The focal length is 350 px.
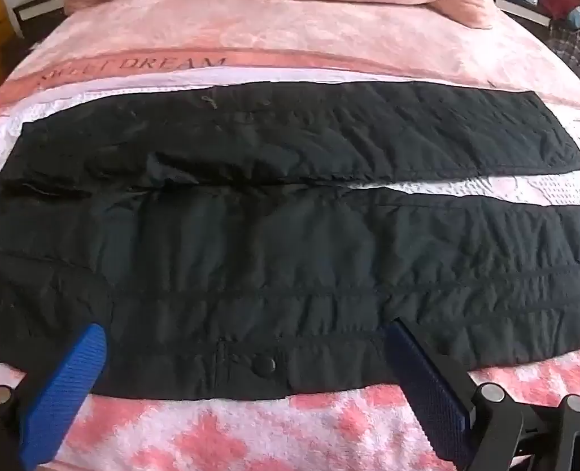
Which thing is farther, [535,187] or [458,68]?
[458,68]

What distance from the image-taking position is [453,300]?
315mm

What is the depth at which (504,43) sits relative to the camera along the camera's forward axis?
76.3 centimetres

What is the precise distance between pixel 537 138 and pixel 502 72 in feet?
0.876

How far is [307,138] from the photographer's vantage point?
1.318 ft

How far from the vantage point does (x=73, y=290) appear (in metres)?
0.264

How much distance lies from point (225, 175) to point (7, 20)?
223.6cm

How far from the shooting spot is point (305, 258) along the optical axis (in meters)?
0.328

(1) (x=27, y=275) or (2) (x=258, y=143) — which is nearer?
(1) (x=27, y=275)

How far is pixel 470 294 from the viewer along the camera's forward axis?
0.319 m

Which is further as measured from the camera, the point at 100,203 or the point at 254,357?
the point at 100,203

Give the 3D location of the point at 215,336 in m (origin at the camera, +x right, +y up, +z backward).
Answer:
(-0.061, -0.086, -0.280)

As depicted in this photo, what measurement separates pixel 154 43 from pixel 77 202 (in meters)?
0.474

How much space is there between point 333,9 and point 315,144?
59.1 centimetres

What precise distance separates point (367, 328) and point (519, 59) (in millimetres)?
897

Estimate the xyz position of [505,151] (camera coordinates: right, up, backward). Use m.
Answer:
(0.328, 0.120, -0.440)

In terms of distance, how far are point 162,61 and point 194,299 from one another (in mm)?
487

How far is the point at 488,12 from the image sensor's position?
77.5 centimetres

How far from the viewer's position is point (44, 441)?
0.187ft

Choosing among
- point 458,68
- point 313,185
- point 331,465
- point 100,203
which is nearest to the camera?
point 331,465

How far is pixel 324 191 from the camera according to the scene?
0.372 m

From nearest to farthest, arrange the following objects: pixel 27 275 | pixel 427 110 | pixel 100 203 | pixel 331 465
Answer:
1. pixel 331 465
2. pixel 27 275
3. pixel 100 203
4. pixel 427 110

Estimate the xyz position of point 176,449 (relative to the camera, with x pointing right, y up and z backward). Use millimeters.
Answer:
(-85, -174, -230)
